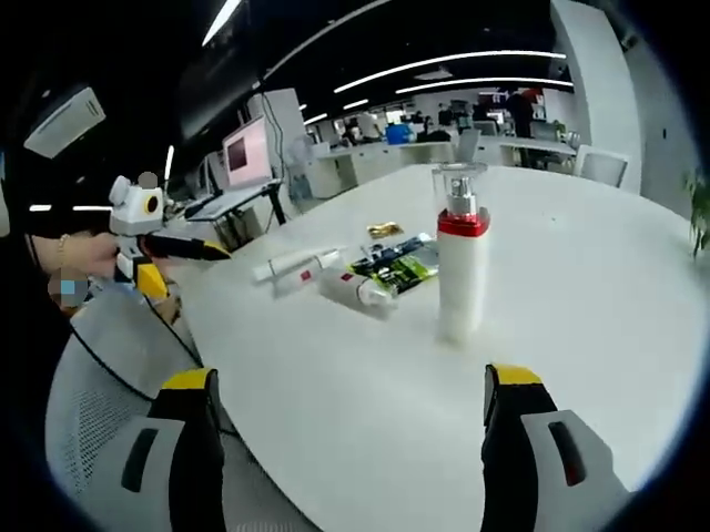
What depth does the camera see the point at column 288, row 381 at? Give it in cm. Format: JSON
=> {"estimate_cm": 23}
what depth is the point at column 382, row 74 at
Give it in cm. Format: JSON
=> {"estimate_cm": 394}
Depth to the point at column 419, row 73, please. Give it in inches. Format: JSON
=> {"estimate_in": 157}
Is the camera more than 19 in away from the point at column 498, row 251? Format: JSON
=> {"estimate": false}
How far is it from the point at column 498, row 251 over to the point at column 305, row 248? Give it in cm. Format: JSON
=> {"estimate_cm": 39}
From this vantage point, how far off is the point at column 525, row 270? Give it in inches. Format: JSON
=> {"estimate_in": 11}
